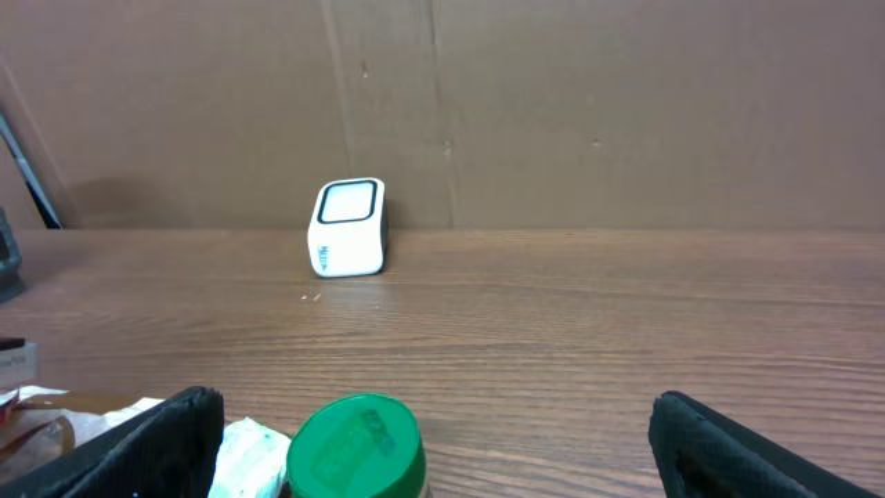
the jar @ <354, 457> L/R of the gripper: Left
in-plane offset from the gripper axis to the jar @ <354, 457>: Left 1.6 inches, down 4.2 inches
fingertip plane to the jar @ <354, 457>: 3.1 inches
